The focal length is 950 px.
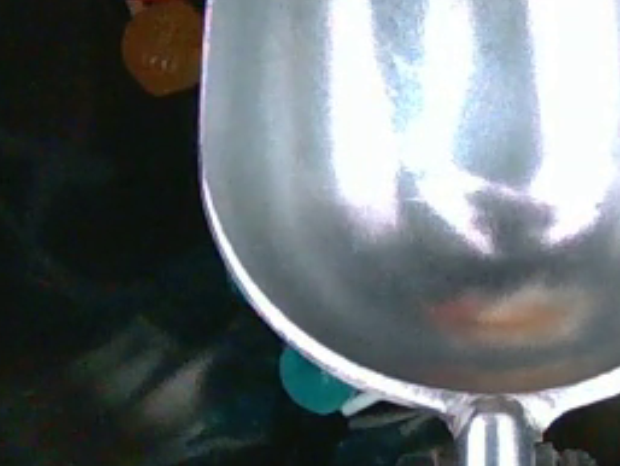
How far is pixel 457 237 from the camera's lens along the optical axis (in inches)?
3.94

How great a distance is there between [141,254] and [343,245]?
60mm

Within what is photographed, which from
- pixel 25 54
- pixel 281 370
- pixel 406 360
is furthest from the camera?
pixel 281 370

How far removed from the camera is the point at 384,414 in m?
0.16

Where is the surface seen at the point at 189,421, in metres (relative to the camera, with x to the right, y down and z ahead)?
(-0.017, 0.028, 0.148)

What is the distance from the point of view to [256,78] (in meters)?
0.10

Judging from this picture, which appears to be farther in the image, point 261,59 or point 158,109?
point 158,109

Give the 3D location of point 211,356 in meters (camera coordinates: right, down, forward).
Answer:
(-0.015, 0.019, 0.157)

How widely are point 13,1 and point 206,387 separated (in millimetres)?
64

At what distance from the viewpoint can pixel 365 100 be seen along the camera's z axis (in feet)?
0.34

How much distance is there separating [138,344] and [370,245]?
5.6 cm

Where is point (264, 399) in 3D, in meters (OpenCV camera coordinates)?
(-0.007, 0.027, 0.162)

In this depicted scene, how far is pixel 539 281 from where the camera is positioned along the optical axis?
95 mm

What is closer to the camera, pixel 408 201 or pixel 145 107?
pixel 408 201

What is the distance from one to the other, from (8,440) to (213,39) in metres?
0.05

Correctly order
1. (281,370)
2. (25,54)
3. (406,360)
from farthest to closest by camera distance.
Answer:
1. (281,370)
2. (25,54)
3. (406,360)

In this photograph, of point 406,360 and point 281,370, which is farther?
point 281,370

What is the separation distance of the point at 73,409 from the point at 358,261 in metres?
0.05

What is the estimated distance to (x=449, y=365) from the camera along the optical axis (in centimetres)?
8.8

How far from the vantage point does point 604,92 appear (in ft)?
0.32

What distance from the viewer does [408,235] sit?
0.10 meters

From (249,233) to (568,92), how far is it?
3.8 centimetres

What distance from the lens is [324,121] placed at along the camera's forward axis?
103 mm
